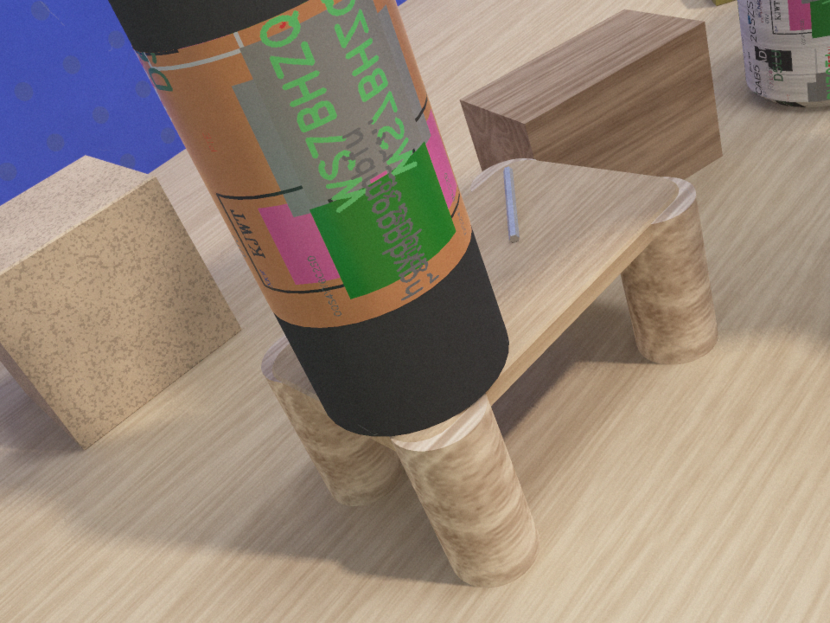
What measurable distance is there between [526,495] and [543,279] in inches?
2.91

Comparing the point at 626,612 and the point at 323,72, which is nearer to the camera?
the point at 323,72

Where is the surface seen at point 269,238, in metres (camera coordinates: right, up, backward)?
(-0.034, 0.017, -0.201)

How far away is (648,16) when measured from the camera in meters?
0.402

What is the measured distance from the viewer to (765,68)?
16.61 inches

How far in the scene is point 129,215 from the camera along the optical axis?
37.7cm

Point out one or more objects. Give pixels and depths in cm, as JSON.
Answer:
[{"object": "block", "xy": [607, 101], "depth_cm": 36.8}]

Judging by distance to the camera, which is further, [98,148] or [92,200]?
[98,148]

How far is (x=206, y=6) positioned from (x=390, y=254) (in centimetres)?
6.9

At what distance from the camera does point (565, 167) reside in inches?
12.74

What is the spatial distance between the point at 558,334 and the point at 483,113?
0.518 feet

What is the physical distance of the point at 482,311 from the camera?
0.756ft

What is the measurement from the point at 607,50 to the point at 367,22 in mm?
233

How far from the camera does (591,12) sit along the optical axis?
0.627 meters

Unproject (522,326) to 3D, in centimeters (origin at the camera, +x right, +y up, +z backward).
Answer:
(3.2, -0.5, -25.5)

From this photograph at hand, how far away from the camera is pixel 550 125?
1.178ft

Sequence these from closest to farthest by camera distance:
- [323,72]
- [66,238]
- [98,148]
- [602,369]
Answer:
[323,72]
[602,369]
[66,238]
[98,148]

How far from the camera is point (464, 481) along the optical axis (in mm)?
235
